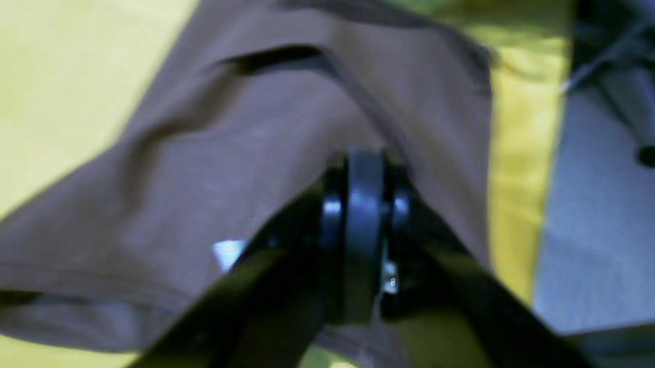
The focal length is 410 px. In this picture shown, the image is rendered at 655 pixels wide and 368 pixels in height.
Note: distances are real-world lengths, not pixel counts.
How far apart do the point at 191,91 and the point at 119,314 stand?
4.54 inches

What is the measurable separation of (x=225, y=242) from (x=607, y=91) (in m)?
1.458

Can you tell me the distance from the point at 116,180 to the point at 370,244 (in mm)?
158

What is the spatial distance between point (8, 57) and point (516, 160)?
30.0 cm

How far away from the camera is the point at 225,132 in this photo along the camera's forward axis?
226mm

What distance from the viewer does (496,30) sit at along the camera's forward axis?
0.304 metres

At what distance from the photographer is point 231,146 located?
0.223 meters

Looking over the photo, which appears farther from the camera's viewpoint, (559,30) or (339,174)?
(559,30)

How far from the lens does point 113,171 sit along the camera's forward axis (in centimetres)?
20.6

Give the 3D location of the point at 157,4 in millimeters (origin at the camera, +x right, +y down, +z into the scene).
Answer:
(-104, -111, 268)

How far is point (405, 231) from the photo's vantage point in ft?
0.293

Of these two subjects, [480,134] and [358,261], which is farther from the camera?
[480,134]

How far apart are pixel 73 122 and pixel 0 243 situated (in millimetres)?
72

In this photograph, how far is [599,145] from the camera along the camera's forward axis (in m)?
1.178

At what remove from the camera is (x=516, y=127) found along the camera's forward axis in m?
0.266

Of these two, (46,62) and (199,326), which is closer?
(199,326)

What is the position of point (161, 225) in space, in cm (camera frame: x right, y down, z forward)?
(-8.0, 2.1, 20.5)

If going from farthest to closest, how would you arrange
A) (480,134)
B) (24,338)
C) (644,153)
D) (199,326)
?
(644,153) → (480,134) → (24,338) → (199,326)

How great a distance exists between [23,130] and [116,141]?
50 millimetres

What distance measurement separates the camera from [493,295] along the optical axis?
0.222ft

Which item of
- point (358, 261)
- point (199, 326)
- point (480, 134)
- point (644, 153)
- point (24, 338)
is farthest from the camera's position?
point (644, 153)

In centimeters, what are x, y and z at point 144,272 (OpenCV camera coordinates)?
(-8.4, 4.1, 19.5)

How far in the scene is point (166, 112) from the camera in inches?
8.64
